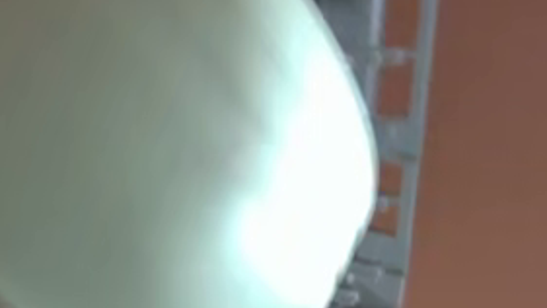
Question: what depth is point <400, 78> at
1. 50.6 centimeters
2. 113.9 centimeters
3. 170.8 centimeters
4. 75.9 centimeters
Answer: 1.

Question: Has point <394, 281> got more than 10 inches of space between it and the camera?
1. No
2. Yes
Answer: 2.

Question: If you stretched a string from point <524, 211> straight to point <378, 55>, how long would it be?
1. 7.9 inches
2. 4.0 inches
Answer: 1.

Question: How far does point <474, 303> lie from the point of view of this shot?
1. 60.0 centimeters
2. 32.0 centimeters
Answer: 1.

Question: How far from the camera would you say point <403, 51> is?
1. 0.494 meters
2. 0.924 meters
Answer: 1.

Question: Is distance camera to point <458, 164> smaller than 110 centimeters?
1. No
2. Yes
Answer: 2.

